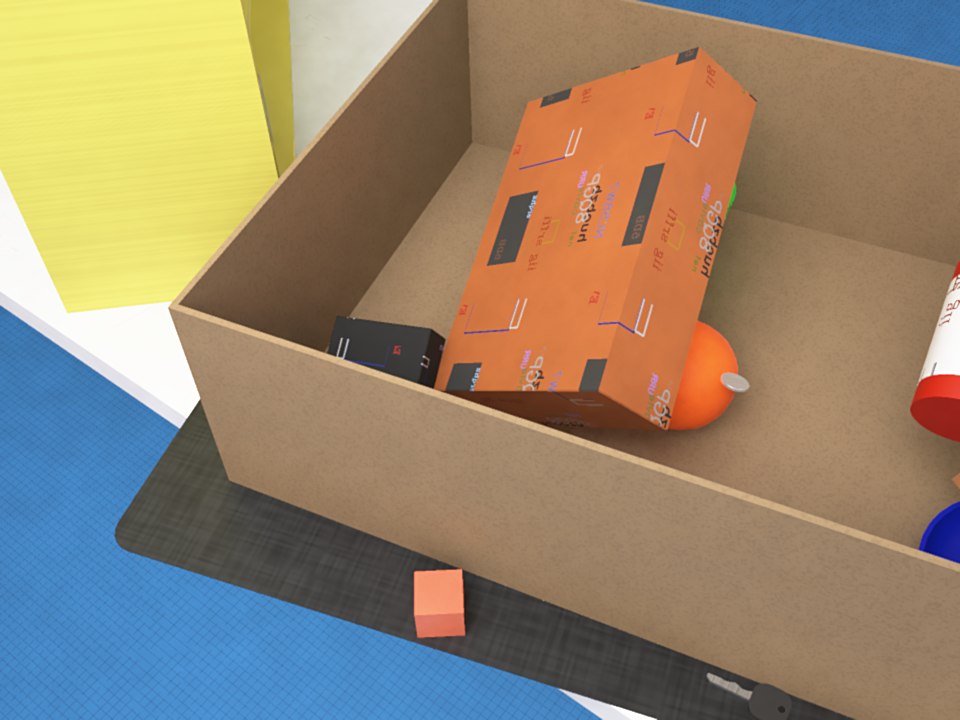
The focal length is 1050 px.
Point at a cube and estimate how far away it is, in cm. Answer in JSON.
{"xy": [439, 603], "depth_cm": 61.9}
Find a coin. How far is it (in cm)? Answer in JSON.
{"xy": [734, 382], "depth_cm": 67.4}
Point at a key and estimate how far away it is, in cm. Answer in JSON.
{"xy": [759, 699], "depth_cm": 60.3}
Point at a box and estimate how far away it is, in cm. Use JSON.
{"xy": [601, 248], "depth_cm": 62.9}
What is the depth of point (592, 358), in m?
0.59
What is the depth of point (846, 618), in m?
0.53
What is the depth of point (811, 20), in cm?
263.2
